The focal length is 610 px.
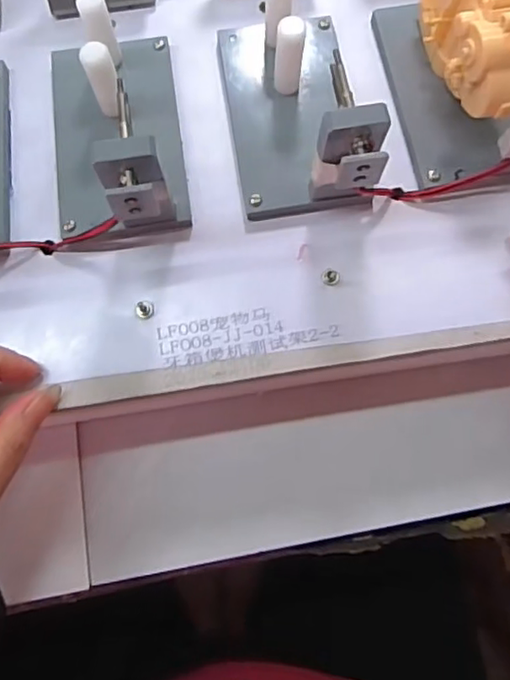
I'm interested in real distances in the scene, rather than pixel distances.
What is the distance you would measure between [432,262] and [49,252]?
20.4cm

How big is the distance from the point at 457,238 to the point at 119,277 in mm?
181

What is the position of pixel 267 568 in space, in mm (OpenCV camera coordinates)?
(11, 214, 634)

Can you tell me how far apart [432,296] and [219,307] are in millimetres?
110

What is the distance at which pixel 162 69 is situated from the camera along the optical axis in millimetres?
333

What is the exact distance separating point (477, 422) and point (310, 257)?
0.502 feet

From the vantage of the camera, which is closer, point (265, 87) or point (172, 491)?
point (265, 87)

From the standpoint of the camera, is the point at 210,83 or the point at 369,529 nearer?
the point at 210,83

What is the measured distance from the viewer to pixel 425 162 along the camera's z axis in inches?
12.62

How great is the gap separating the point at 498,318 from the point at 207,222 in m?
0.16

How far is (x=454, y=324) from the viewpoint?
0.31 metres

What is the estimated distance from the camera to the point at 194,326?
312 mm

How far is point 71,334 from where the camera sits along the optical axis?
1.017 ft

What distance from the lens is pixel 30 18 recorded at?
1.140ft

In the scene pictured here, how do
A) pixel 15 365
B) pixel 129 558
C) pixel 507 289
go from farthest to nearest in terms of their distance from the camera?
pixel 129 558, pixel 507 289, pixel 15 365

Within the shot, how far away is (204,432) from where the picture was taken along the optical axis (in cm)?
38.1

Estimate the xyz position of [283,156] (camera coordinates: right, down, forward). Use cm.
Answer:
(1.5, -10.0, 32.0)

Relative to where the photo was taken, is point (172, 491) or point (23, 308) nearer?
point (23, 308)

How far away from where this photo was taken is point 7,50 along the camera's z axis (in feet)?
1.13

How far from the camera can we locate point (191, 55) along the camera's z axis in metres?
0.34

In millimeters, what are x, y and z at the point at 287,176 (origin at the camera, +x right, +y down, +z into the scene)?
(17, -89, 318)

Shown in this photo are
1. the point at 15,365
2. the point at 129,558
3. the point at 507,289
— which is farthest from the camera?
the point at 129,558

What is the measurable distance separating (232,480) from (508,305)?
0.18m
